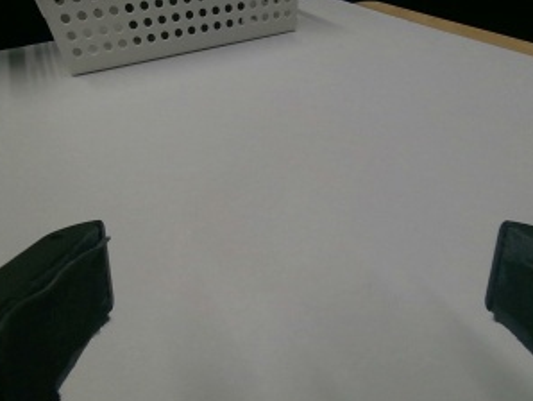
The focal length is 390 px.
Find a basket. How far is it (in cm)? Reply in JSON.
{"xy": [115, 29], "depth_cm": 38.4}
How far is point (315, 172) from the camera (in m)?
0.248
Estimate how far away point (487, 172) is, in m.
0.238
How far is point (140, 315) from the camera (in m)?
0.171
